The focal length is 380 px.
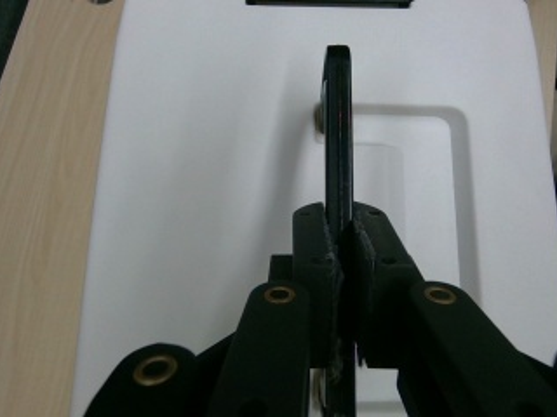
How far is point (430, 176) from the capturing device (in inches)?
7.60

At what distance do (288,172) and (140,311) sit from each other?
0.10m

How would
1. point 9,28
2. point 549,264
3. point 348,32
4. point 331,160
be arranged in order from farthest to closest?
point 9,28, point 348,32, point 549,264, point 331,160

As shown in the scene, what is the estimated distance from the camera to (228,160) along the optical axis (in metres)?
0.19

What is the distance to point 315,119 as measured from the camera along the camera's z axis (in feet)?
0.64

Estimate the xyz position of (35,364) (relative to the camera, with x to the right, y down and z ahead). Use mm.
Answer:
(-242, 156, 391)

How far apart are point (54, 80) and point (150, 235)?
0.36m

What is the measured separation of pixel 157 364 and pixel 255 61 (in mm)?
173

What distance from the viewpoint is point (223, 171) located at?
0.19 meters

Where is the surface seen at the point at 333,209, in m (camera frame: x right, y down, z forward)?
(0.017, 0.000, 0.115)

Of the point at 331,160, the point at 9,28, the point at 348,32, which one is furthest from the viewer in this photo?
the point at 9,28

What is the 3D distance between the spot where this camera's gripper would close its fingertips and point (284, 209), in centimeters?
7.4

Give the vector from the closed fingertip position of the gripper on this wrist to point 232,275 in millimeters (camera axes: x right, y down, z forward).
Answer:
(-38, 24, 66)

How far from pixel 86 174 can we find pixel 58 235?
7.0cm

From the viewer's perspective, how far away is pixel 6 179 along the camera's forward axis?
0.43 metres

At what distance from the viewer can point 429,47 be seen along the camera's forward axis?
200 mm

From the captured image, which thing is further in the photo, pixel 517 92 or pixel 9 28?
pixel 9 28

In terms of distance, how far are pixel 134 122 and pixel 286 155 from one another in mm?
78

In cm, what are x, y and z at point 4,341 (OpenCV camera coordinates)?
(-27.9, 13.6, 40.2)

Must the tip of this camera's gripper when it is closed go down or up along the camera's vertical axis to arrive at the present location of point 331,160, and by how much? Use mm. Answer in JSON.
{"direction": "up", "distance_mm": 23}

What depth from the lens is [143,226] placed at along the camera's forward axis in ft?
0.61

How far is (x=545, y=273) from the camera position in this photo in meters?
0.18

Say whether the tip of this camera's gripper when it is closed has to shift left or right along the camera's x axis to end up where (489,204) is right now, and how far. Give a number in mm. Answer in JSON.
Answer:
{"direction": "right", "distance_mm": 90}

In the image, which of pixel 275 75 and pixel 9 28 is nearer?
pixel 275 75

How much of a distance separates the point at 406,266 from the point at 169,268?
0.13m

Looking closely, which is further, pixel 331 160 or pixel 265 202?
pixel 265 202

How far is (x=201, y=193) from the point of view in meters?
0.19
